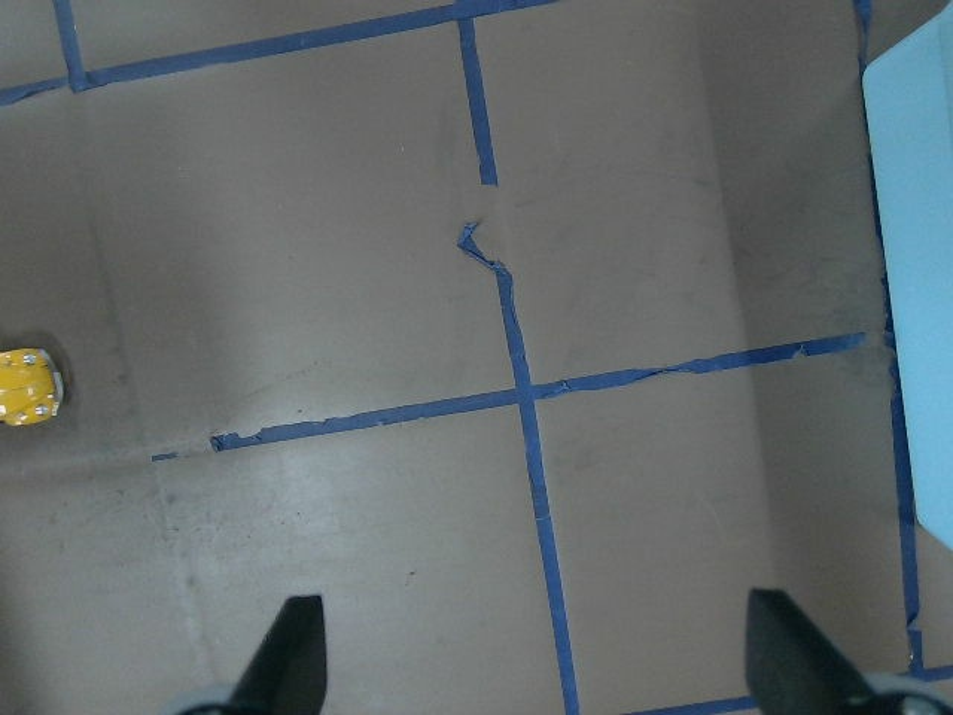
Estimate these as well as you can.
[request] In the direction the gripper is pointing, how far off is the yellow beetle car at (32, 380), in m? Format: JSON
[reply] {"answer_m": 0.282}
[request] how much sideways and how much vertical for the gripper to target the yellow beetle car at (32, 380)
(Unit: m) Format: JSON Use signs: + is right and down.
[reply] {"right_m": -0.299, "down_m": -0.018}
